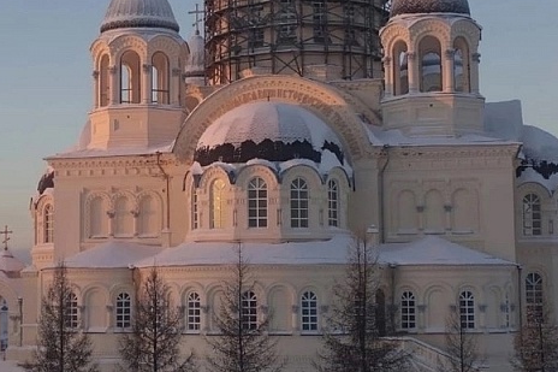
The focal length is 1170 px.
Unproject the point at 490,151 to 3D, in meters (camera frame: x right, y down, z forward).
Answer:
(7.08, -1.19, 40.27)

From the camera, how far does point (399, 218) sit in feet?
134

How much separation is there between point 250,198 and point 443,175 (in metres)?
7.40

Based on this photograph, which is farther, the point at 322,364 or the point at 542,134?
the point at 542,134

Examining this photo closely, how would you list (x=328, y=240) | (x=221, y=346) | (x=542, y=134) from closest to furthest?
(x=221, y=346) → (x=328, y=240) → (x=542, y=134)

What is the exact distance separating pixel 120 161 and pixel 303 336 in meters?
10.6

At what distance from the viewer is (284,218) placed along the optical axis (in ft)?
121

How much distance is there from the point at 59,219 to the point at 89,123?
5.00 meters

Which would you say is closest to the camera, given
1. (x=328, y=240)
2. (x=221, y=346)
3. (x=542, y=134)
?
(x=221, y=346)

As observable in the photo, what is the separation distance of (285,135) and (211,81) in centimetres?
1160

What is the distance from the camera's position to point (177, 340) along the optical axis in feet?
105

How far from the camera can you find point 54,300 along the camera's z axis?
33.7 m

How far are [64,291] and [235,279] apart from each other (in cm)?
539

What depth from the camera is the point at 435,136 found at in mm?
41023

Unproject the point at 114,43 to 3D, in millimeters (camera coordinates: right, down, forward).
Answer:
(-6088, -5272, 43157)

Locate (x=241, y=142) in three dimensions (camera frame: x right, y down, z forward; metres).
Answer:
(-1.22, -1.39, 37.60)

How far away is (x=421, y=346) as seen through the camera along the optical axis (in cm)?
3519

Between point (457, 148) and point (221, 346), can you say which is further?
point (457, 148)

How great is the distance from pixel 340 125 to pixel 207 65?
9.72 metres

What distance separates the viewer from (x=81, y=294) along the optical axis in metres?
38.7

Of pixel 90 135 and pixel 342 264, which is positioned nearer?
pixel 342 264

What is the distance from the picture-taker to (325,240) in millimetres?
36910

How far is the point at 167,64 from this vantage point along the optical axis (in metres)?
43.8
